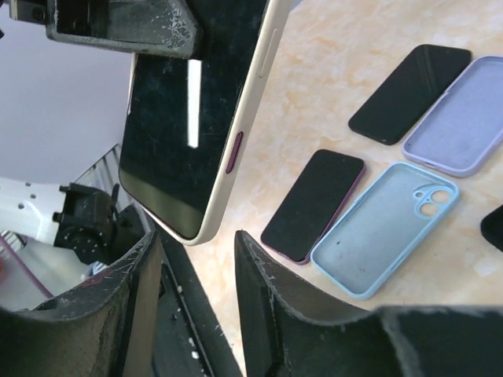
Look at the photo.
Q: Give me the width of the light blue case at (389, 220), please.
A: That'd be about 0.079 m.
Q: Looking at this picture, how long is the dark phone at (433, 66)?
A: It's about 0.151 m long.
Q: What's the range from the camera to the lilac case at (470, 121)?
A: The camera is 0.360 m from the lilac case at (470, 121).
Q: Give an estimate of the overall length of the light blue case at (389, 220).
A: Around 0.152 m long.
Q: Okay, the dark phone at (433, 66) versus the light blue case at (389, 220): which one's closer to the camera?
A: The light blue case is closer to the camera.
